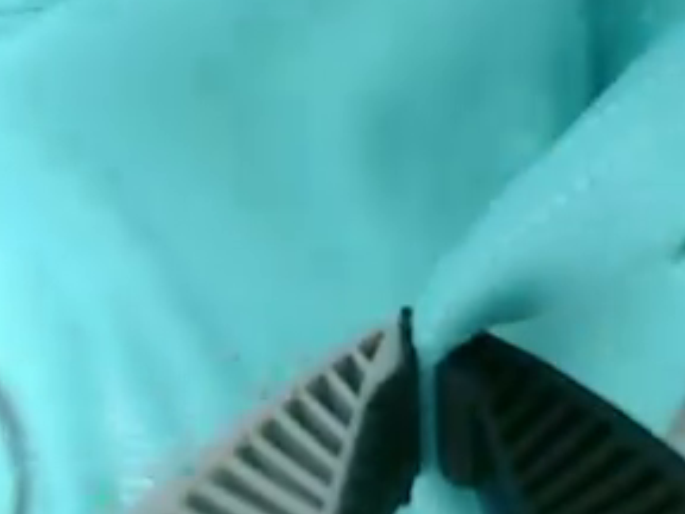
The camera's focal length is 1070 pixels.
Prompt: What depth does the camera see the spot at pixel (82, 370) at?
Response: 17.9cm

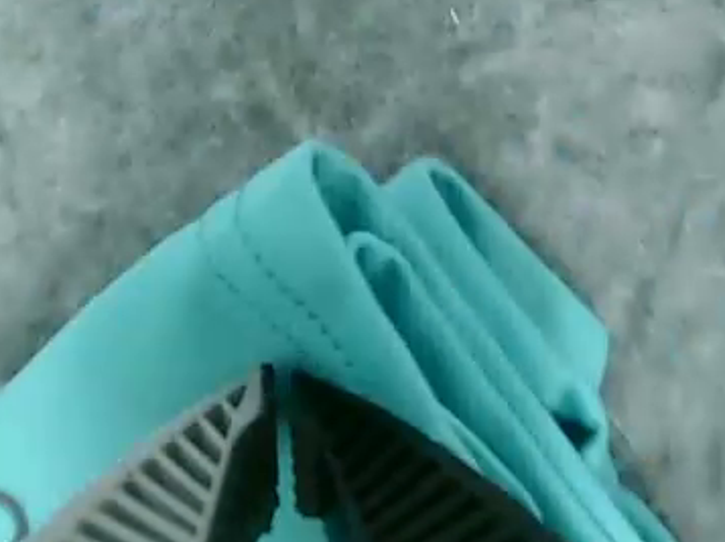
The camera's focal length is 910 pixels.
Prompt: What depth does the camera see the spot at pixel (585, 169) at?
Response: 16.1cm

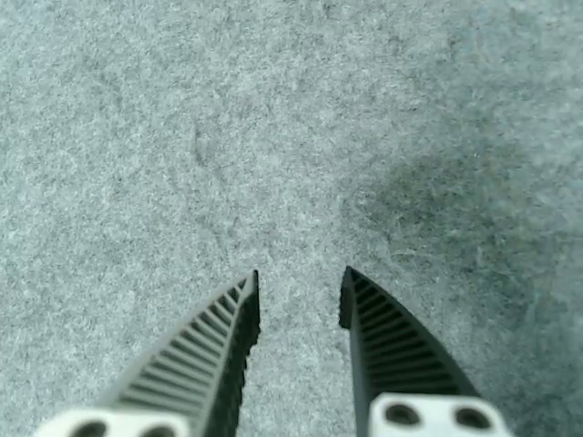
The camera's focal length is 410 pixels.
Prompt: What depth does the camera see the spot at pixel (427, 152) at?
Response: 21.6cm

